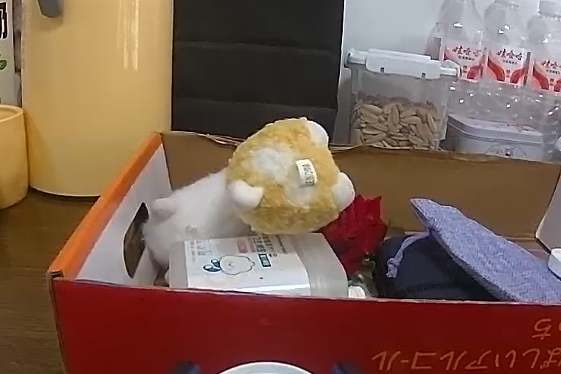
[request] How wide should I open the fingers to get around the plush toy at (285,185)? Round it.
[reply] Edge to edge, the plush toy at (285,185) spans 5 cm.
